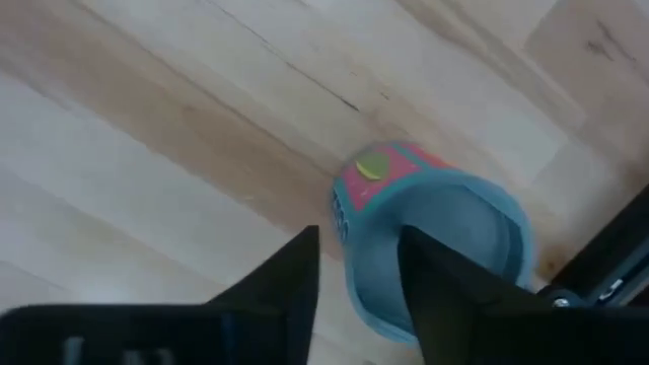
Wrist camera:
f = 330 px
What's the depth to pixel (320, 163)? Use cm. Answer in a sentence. The estimated depth of pixel (320, 163) from the camera is 15.6 cm.
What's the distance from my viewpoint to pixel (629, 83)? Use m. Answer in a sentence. From where the picture was taken, pixel (629, 83) is about 0.157 m away.
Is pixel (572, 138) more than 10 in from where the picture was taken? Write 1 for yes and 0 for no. 0
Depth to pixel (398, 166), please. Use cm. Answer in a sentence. The z-distance from the camera to pixel (398, 166) is 11.2 cm.
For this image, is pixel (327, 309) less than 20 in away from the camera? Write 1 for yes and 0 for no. 1
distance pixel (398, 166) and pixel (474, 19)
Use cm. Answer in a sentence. The direct distance between pixel (398, 166) and pixel (474, 19) works out to 8.2 cm.
